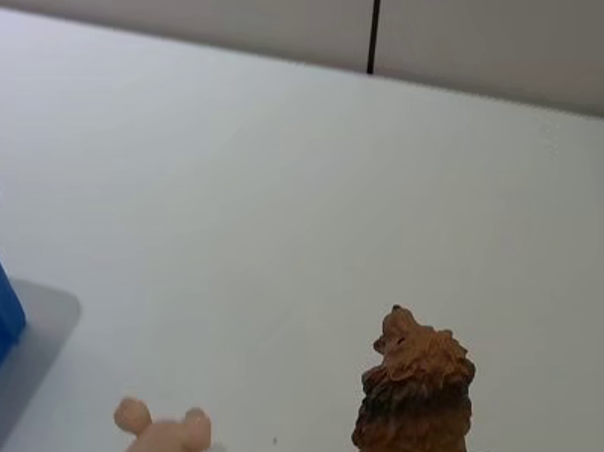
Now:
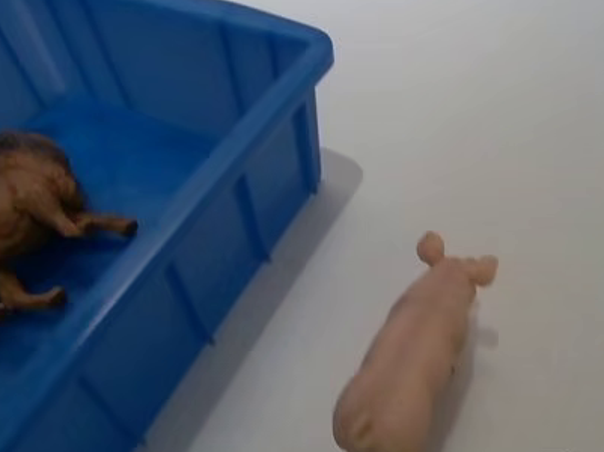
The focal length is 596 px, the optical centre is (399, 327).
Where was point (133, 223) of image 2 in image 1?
out of view
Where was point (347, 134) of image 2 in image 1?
[54, 263]
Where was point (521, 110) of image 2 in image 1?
[264, 210]
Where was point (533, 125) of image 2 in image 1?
[278, 226]
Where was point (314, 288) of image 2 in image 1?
out of view
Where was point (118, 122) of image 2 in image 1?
out of view
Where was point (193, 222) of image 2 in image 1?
out of view
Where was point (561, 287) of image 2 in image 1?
[316, 409]
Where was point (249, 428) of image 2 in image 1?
out of view
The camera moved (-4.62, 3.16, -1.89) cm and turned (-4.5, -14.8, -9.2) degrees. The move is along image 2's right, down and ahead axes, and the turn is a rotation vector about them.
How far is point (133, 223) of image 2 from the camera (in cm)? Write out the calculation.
In image 1: out of view, so can't triangulate
Estimated depth ≈ 26.2 cm
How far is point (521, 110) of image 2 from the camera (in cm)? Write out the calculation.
In image 1: (264, 210)
Lens distortion: small
Corrected for the turn = (264, 210) rotated by (4.5, 14.8, 9.2) degrees = (443, 156)
Disparity in x = 443 - 521 = -78 px
Pixels from centre = 443 - 399 = 44 px
Depth = (focal length · move right - pixels from centre · move ahead) / disparity = (596 · (-4.62) - 44 · (-1.89)) / (-78) = (-2753.52 - (-83.16)) / (-78) = -2670.36 / (-78) = 34.2 cm
